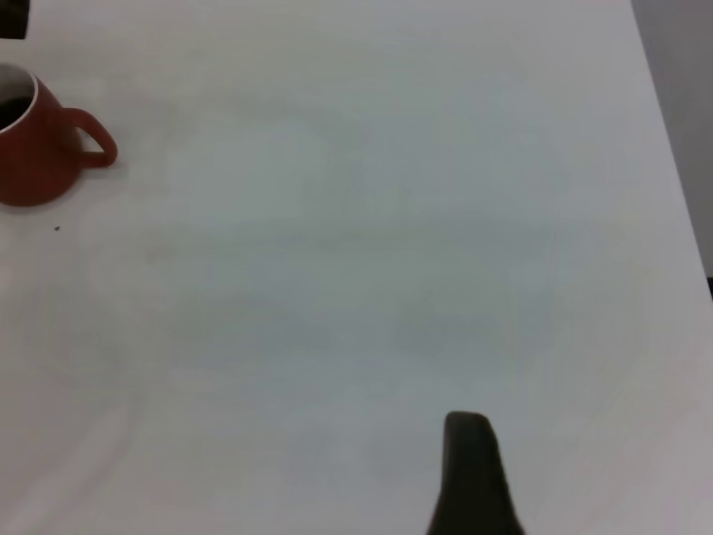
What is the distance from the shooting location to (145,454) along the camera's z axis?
0.48 meters

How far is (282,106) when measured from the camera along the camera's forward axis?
643 millimetres

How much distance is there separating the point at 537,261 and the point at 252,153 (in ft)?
0.88

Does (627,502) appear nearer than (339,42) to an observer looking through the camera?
Yes

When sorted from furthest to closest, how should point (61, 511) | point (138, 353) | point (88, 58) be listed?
point (88, 58) → point (138, 353) → point (61, 511)

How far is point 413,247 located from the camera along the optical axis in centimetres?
56.5

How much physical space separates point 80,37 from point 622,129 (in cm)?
53.4

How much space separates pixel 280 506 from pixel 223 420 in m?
0.07

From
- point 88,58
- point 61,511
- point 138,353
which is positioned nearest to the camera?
point 61,511

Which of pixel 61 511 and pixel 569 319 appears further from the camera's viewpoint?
pixel 569 319

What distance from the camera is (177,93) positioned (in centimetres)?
65.1

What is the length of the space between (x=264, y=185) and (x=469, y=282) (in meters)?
0.20

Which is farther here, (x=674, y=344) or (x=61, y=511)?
(x=674, y=344)

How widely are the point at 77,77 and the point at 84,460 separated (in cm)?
37.7

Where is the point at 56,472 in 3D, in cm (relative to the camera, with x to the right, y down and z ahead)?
(-20.3, 13.8, 47.3)

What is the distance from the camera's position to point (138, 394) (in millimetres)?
501

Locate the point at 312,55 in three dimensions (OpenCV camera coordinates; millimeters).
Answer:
(-38, -217, 677)

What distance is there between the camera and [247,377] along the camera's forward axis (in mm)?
508

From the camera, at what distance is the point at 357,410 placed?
1.624 ft

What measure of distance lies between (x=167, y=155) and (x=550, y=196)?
34.1 cm

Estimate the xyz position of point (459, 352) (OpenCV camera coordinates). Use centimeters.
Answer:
(8.3, 6.1, 51.8)

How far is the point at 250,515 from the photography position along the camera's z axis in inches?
18.04

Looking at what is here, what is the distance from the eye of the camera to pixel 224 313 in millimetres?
534
